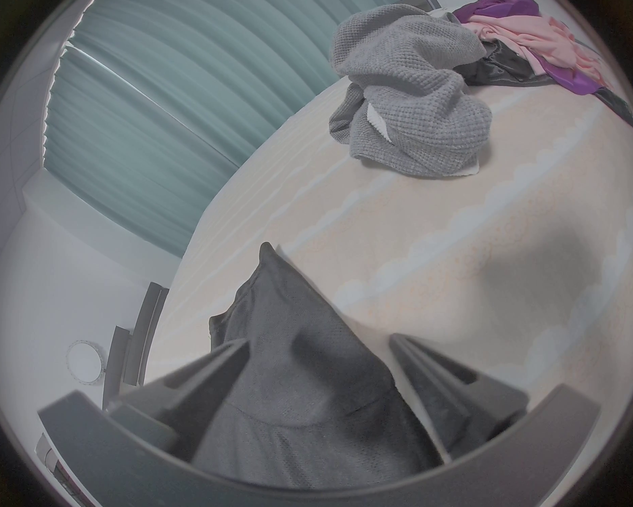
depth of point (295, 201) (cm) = 22.0
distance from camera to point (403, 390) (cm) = 6.3
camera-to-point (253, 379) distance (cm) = 11.0
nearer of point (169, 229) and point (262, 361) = point (262, 361)
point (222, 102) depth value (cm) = 87.7
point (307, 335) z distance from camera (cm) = 10.4
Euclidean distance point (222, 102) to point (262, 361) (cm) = 147.6
